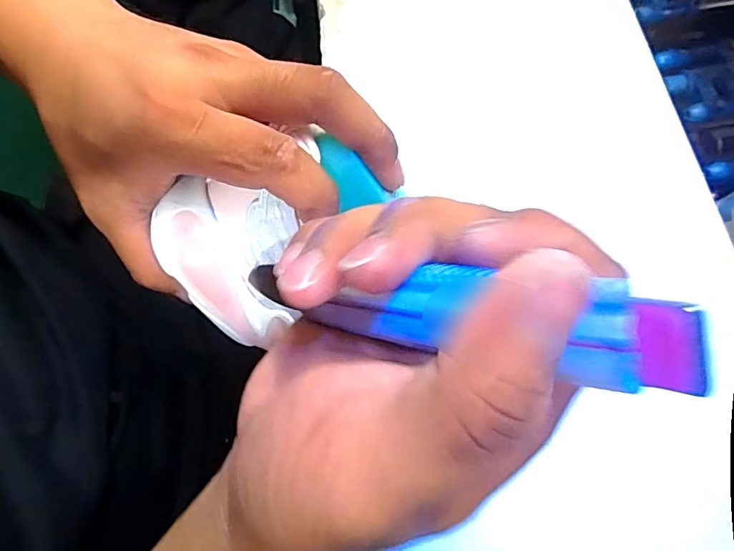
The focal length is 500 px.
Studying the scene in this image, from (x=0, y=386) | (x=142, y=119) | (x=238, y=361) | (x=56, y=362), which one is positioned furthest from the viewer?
(x=238, y=361)

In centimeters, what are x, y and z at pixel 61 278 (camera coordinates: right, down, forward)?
(-19.4, 0.2, 31.6)

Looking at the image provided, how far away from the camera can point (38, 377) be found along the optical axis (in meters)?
0.279

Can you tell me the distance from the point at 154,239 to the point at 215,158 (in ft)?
0.200

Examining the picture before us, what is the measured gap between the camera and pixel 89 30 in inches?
8.18

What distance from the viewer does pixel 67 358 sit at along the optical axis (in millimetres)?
303

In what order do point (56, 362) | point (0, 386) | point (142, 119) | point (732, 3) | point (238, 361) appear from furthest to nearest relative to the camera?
point (732, 3) > point (238, 361) > point (56, 362) > point (0, 386) > point (142, 119)

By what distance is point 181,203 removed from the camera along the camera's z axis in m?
0.222

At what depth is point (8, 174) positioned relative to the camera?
389 mm

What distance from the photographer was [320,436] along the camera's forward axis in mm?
105

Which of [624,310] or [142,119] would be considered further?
[142,119]

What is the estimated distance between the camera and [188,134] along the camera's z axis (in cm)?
18.2

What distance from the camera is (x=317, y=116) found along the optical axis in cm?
19.9

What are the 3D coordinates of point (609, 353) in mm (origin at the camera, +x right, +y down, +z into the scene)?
(50, 16, 102)

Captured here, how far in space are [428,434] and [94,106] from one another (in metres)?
0.181

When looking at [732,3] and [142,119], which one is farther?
[732,3]

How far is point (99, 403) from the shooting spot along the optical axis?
12.55 inches

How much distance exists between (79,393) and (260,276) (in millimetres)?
180

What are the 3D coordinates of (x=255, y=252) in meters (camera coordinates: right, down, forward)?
(-0.050, -0.010, 0.222)

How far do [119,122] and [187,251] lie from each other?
6.0 cm

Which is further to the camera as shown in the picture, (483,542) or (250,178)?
(483,542)
